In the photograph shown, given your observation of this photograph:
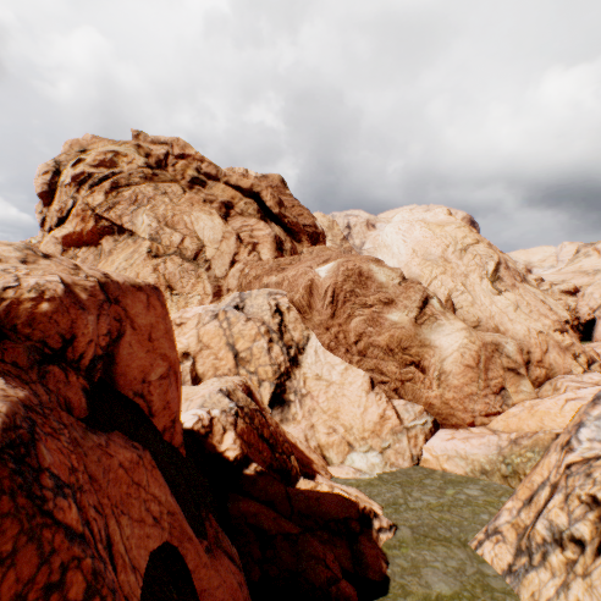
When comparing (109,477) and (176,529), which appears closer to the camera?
(109,477)

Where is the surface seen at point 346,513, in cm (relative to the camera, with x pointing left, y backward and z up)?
(-178, -1455, -818)

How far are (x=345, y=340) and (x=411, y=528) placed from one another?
1436 centimetres

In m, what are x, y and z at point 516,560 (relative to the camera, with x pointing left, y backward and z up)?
(-7.15, -12.22, -8.61)

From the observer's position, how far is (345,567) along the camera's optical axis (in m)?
12.5

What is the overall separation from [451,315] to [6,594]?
94.7 ft

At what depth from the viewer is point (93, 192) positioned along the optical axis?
124 feet

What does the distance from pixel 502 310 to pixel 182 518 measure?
30.7m

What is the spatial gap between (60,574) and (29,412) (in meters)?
1.60

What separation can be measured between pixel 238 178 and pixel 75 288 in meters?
42.1

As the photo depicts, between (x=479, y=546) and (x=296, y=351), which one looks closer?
(x=479, y=546)

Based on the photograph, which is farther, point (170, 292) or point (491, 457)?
point (170, 292)

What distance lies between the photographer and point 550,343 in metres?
30.1

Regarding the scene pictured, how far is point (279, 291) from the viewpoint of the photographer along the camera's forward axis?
30.8m

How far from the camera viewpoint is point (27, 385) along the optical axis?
5534mm

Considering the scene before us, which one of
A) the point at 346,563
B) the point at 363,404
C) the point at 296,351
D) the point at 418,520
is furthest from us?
the point at 296,351

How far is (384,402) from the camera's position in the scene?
1026 inches

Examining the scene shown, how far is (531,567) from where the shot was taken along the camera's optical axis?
37.7ft

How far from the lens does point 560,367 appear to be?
2962 cm

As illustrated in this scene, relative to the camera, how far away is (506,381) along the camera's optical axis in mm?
26894

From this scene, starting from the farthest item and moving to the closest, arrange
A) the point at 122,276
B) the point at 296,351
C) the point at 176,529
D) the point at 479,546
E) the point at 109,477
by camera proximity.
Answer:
the point at 296,351 > the point at 479,546 > the point at 122,276 > the point at 176,529 > the point at 109,477

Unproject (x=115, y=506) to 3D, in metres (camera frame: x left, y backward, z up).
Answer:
(2.57, -5.48, -2.88)

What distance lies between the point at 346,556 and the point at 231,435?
632cm
